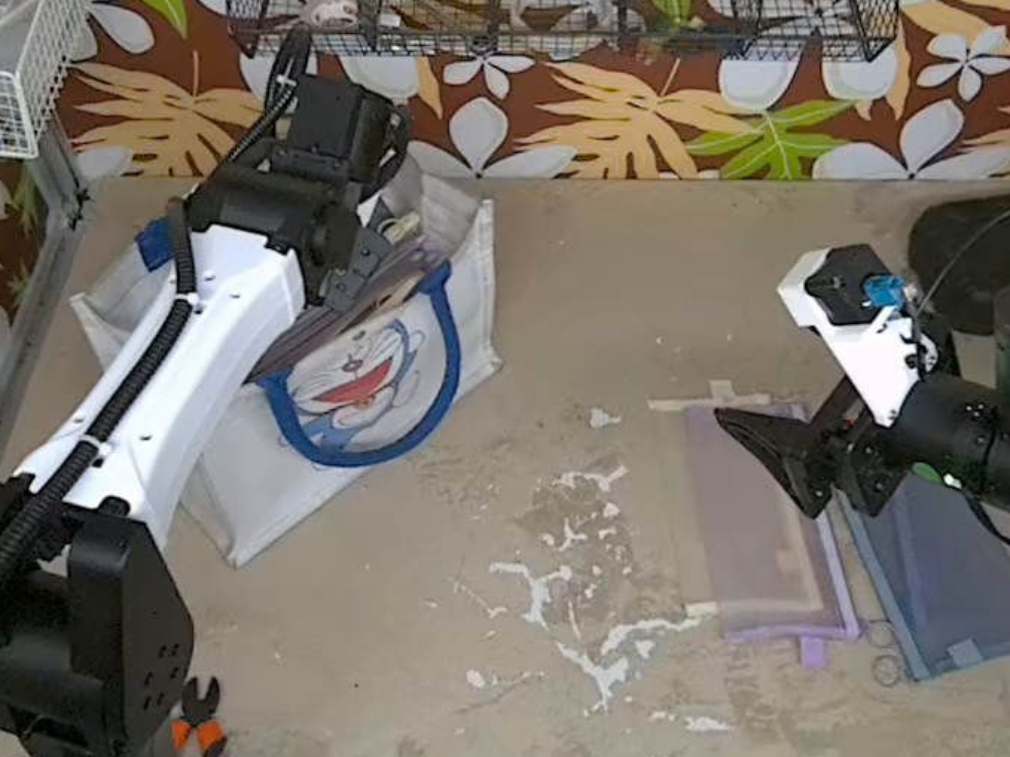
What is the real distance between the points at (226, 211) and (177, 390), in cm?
12.6
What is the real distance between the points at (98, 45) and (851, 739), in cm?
96.1
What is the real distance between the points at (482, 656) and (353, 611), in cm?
11.8
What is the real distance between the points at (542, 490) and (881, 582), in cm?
30.5
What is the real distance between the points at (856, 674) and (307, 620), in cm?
45.8
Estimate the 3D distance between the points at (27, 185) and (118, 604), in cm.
87.9
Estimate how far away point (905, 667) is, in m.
0.891
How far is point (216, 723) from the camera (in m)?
0.861
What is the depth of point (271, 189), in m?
0.621
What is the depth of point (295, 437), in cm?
84.7
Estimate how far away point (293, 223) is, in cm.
60.0
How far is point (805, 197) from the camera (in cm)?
123.9
